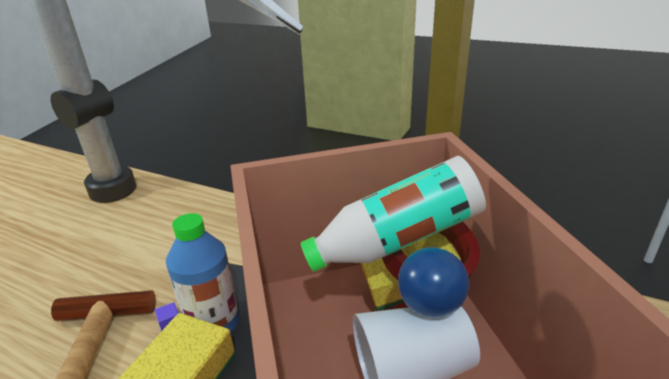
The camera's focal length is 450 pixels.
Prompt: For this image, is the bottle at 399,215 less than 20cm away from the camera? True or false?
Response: false

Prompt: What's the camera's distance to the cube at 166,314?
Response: 50.8cm

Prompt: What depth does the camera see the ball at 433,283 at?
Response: 34.3cm

